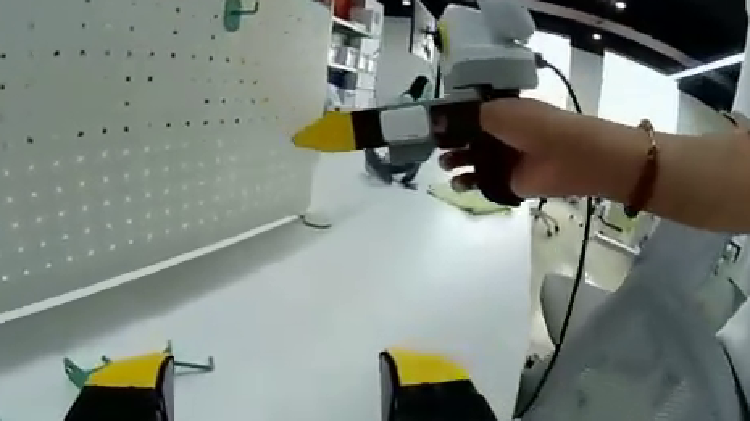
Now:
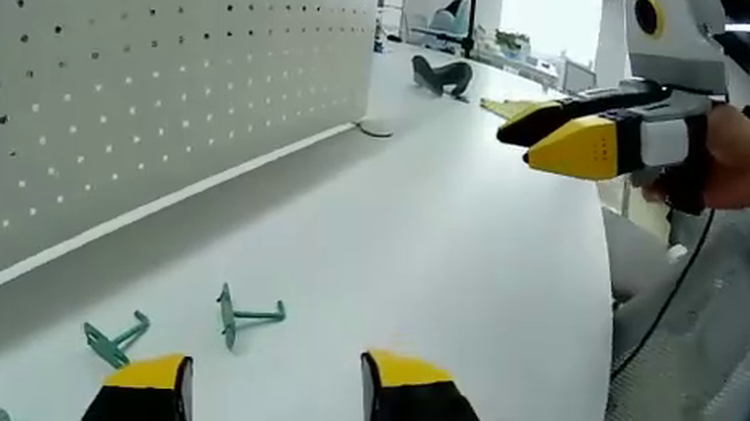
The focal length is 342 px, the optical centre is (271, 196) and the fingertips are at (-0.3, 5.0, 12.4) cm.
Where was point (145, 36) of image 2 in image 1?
[118, 145]
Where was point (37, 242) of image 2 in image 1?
[27, 296]
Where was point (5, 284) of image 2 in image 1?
out of view
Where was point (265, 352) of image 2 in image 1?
[202, 396]
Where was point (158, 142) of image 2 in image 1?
[126, 229]
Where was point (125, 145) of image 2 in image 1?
[99, 229]
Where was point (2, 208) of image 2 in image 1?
[2, 266]
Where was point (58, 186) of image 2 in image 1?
[47, 255]
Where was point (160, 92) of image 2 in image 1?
[128, 190]
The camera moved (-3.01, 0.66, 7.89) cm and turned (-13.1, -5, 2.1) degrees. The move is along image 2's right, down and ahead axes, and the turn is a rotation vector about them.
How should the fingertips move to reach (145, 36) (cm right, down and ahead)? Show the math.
Match in image 1: (118, 145)
Lens distortion: too large to triangulate
Estimated depth ~ 23.5 cm
Right of the camera ~ -9.8 cm
Down from the camera ~ -12.6 cm
From the fingertips = (right, down, depth) - fingertips = (-9.8, -12.6, 23.5) - (-0.3, 5.0, 12.4) = (-9.5, -17.6, 11.1) cm
Between the fingers? no
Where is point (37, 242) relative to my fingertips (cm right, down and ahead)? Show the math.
Match in image 1: (27, 296)
Lens distortion: too large to triangulate
Estimated depth ~ 23.5 cm
Right of the camera ~ -19.4 cm
Down from the camera ~ 3.9 cm
From the fingertips = (right, down, depth) - fingertips = (-19.4, 3.9, 23.5) - (-0.3, 5.0, 12.4) = (-19.1, -1.1, 11.1) cm
Between the fingers? no
